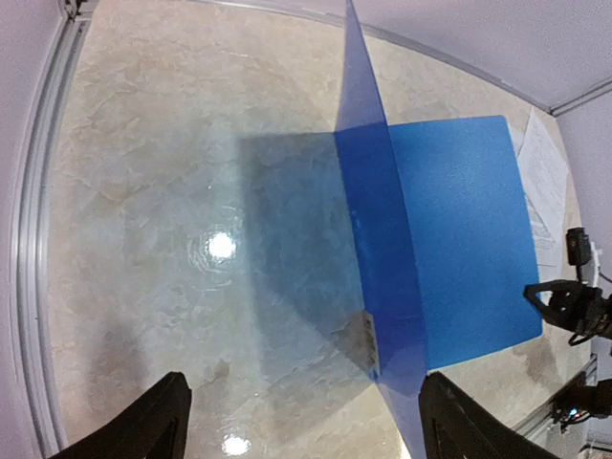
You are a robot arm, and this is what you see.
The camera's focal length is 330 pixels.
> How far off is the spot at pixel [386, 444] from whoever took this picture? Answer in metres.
0.344
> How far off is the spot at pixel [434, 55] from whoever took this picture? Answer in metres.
0.533
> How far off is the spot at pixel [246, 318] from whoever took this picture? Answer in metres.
0.318
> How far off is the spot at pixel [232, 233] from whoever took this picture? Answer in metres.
0.330
